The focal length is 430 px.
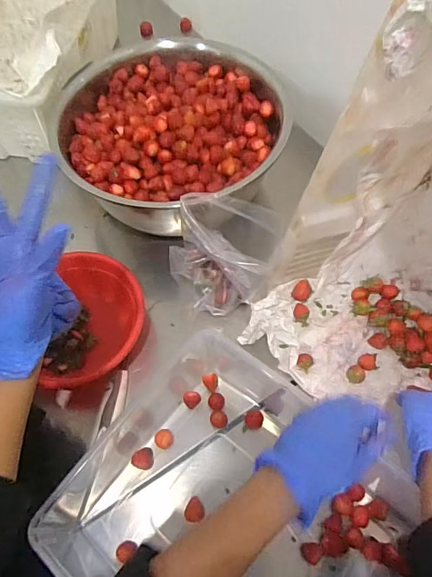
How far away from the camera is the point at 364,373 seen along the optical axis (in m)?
0.583

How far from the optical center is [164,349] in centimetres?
64.2

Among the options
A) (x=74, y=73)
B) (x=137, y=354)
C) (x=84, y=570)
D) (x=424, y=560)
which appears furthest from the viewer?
(x=74, y=73)

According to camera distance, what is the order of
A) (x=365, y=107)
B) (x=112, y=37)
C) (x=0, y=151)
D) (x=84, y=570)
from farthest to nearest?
(x=112, y=37) → (x=0, y=151) → (x=84, y=570) → (x=365, y=107)

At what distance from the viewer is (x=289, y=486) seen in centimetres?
32.7

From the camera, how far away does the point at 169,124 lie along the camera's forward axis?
661mm

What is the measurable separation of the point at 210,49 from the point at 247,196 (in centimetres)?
23.8

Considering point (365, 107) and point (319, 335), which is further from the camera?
point (319, 335)

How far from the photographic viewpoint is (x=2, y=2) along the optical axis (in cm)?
101.3

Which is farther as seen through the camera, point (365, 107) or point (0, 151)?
point (0, 151)

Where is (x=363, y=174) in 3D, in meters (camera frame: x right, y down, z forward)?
(0.169, -0.131, 0.493)

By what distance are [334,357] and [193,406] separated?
0.664 feet

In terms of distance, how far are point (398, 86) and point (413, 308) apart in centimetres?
33.0

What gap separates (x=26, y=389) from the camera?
34.4cm

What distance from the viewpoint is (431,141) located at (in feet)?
1.600

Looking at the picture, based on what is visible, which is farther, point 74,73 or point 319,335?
point 74,73

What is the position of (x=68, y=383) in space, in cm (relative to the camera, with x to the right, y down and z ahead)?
(-19.8, 12.7, 57.7)

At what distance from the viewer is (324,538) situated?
0.508 meters

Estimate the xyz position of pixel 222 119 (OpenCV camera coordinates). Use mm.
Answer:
(11, -286, 730)

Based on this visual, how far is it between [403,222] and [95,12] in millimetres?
723

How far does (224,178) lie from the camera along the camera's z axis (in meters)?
0.667

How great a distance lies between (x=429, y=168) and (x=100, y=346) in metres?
0.512

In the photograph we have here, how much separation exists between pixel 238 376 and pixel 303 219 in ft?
0.781
